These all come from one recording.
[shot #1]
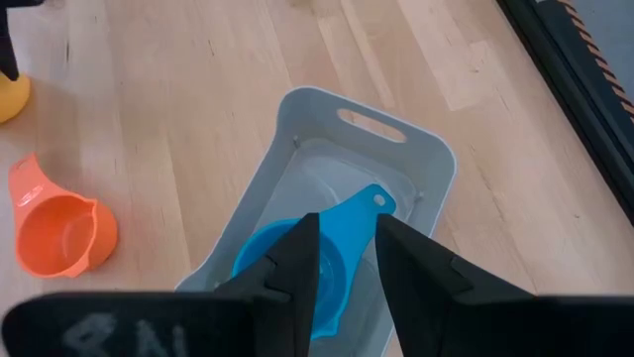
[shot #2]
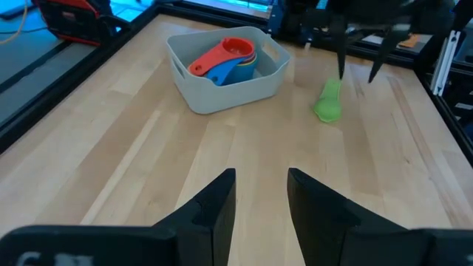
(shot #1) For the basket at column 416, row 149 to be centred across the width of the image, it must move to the left.
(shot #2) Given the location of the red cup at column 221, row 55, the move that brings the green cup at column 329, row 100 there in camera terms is 8 inches left, 3 inches up and 2 inches back.
